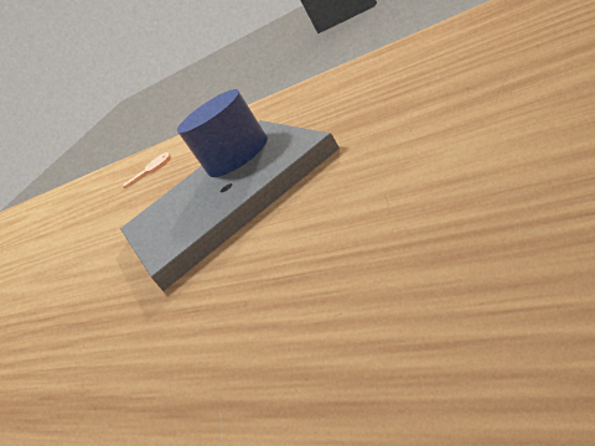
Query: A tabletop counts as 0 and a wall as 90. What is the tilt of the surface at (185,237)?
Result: 0 degrees
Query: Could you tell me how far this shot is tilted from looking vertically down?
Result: 63 degrees
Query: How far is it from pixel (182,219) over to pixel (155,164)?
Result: 17.9 cm
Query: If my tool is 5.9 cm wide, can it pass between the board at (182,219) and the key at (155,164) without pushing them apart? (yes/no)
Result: yes
